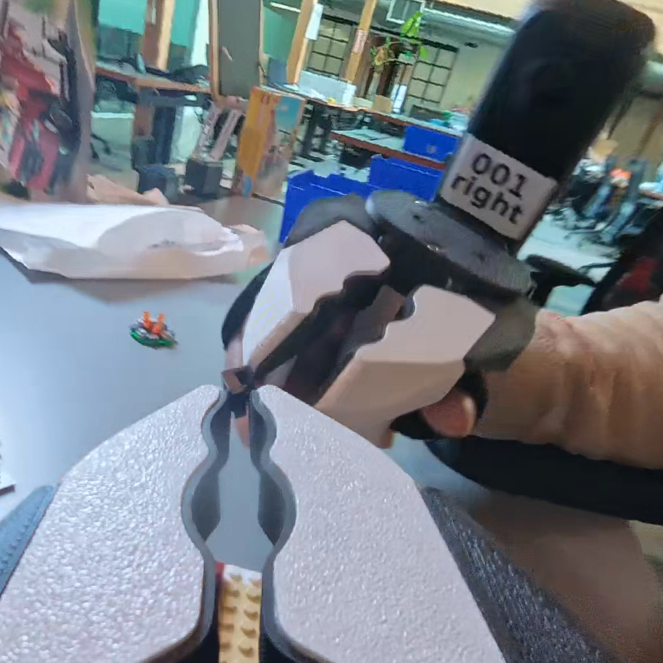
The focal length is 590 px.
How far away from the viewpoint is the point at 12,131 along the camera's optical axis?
0.593 meters

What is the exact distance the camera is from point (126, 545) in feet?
0.249

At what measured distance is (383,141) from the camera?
3388 millimetres

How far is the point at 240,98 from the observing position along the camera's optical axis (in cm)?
126.5

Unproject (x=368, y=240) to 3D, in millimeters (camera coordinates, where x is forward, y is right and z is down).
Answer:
(228, 11, -30)

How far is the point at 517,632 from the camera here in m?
0.071

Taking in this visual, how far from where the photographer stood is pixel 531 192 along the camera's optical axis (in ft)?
0.833

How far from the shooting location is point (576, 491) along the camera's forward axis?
0.378m

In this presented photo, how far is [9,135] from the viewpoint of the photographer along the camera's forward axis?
0.592 meters

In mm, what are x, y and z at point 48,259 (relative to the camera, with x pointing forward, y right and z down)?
(469, -237, -58)

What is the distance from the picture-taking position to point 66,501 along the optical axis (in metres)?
0.083
